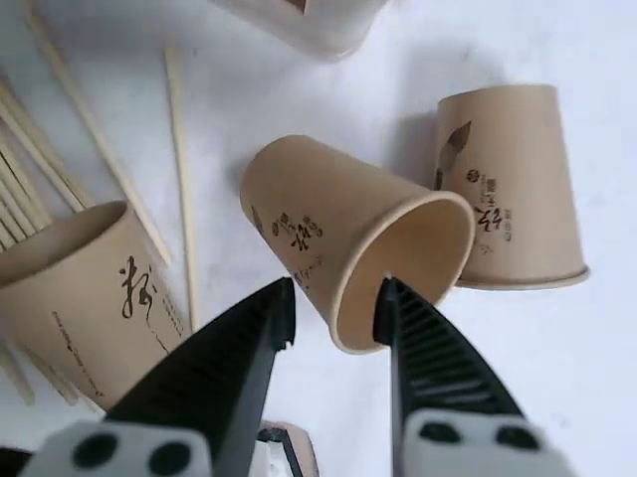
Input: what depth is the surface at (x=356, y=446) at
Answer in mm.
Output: It's 288 millimeters away.
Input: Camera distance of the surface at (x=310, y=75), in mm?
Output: Maybe 232 millimeters.
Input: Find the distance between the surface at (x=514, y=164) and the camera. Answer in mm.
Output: The surface at (x=514, y=164) sits about 185 millimeters away.
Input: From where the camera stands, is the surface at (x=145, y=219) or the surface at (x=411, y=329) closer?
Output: I'd say the surface at (x=411, y=329).
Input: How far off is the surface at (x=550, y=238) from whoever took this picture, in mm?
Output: Maybe 183 millimeters.
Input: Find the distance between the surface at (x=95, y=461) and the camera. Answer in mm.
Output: Depth: 71 millimeters.
